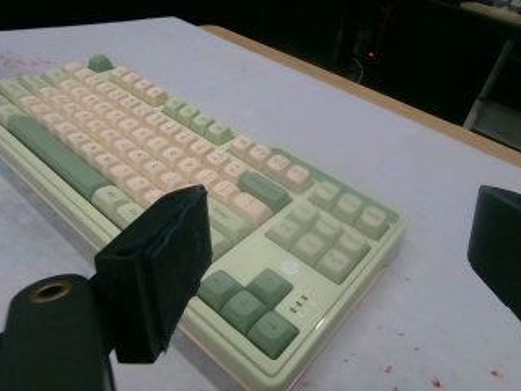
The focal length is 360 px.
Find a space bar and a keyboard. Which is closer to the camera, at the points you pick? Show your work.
Space bar: at (64, 162), depth ~ 24.4 cm
Keyboard: at (108, 142), depth ~ 26.9 cm
Depths: 24.4 < 26.9
Closer: space bar
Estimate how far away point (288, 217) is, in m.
0.235
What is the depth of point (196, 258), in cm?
8.8
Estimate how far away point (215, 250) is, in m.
0.208
